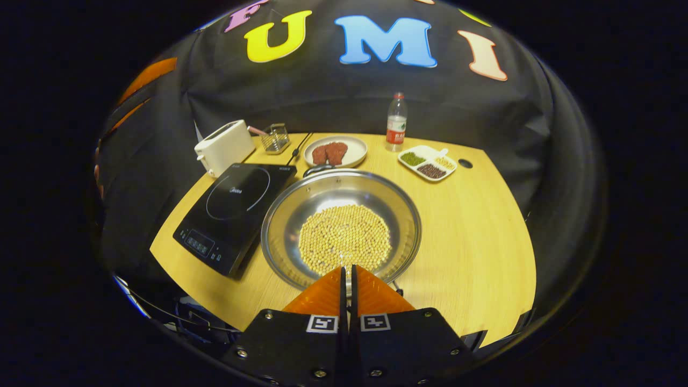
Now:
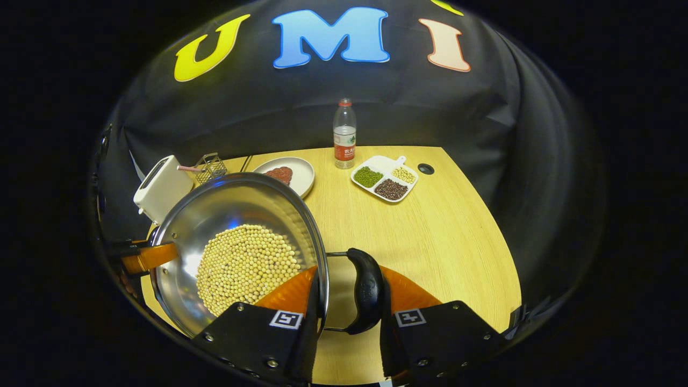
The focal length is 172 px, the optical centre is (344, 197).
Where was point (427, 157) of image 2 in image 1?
[468, 155]
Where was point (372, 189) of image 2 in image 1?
[414, 168]
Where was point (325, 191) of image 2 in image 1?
[374, 165]
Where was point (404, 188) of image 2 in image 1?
[443, 172]
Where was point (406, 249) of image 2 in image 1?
[436, 220]
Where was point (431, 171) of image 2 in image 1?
[470, 166]
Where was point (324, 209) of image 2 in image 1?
hidden
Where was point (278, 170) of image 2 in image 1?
[336, 144]
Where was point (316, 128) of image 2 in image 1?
[373, 116]
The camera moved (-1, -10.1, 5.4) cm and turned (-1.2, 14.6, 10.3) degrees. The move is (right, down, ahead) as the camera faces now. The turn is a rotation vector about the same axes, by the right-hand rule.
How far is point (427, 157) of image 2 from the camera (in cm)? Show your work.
In image 1: (468, 155)
Lens distortion: too large to triangulate
Estimated depth ~ 55.6 cm
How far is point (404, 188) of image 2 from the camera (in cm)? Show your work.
In image 1: (443, 172)
Lens distortion: too large to triangulate
Estimated depth ~ 42.9 cm
